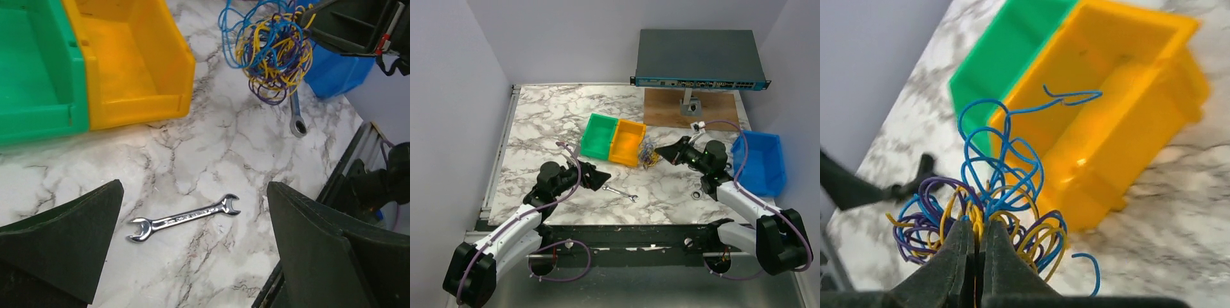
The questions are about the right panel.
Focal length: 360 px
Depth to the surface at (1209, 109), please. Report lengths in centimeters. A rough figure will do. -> 29
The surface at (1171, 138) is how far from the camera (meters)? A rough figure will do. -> 0.30
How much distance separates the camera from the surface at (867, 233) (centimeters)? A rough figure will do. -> 57
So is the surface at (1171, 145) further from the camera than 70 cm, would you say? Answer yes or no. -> no
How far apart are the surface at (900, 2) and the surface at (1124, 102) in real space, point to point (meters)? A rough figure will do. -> 0.67
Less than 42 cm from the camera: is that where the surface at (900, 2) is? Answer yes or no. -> no
